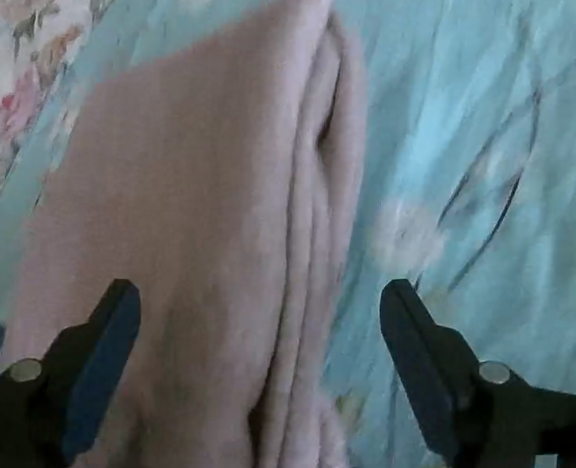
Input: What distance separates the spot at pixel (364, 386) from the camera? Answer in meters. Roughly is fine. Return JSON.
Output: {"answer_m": 0.15}
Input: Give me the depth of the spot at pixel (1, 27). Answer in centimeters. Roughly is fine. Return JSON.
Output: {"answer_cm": 49}
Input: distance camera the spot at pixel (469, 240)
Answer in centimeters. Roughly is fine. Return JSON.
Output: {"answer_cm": 15}
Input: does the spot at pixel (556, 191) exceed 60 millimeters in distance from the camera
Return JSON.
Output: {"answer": true}
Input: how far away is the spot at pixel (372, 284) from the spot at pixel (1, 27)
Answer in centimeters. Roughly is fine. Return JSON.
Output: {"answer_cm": 65}
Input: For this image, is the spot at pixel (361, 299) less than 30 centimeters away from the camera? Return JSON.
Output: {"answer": true}
